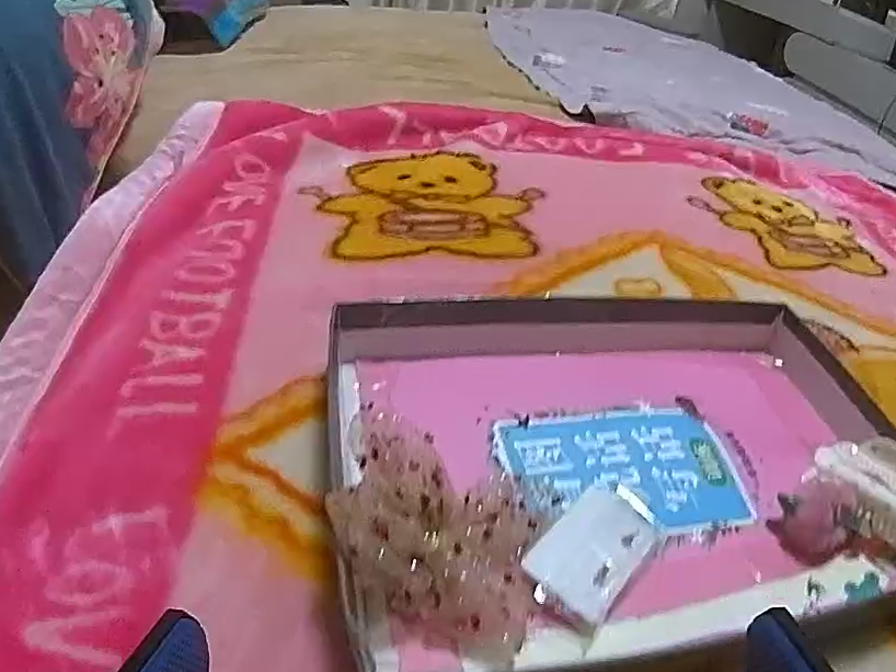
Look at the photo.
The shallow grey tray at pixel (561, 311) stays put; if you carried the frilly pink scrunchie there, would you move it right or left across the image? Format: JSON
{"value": "right"}
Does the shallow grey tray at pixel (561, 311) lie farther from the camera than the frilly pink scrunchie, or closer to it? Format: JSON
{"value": "farther"}
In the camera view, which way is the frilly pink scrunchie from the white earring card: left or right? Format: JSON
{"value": "left"}
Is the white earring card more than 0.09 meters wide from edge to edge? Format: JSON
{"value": false}
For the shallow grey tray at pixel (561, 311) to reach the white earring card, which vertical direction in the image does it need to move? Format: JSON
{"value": "down"}
